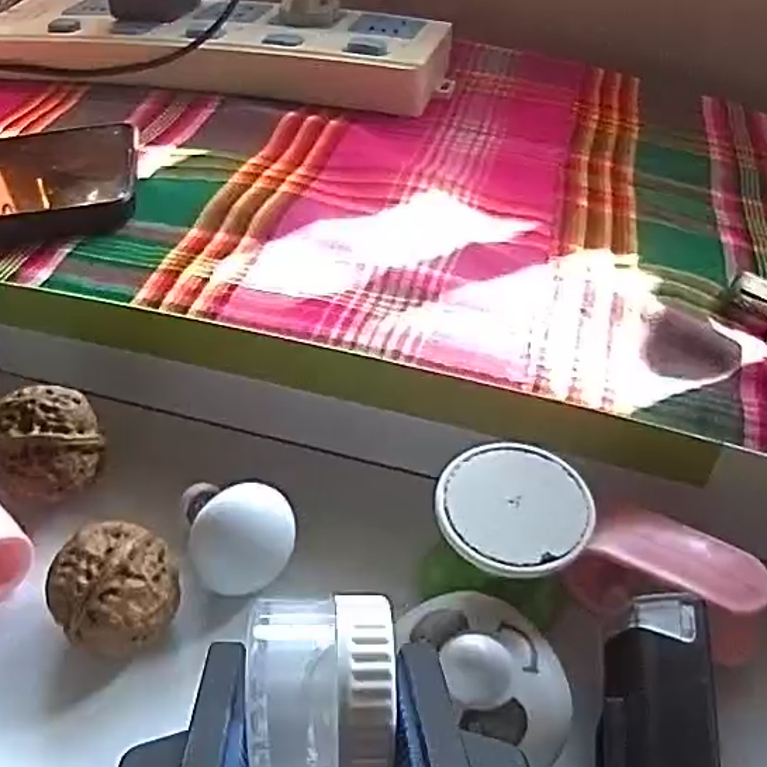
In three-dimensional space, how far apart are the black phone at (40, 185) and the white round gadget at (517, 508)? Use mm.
Around 230 millimetres.

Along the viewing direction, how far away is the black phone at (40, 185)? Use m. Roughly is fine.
Around 0.31 metres.

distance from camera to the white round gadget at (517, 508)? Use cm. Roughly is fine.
Around 17 centimetres.

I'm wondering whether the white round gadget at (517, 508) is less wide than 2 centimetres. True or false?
False.

